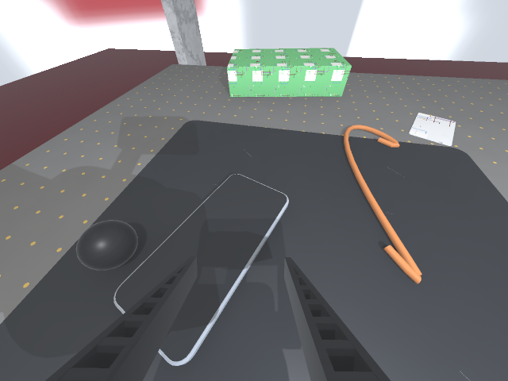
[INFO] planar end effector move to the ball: left: 100 mm; up: 14 mm
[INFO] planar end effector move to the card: right: 295 mm; up: 133 mm
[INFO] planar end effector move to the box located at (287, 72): right: 72 mm; up: 252 mm
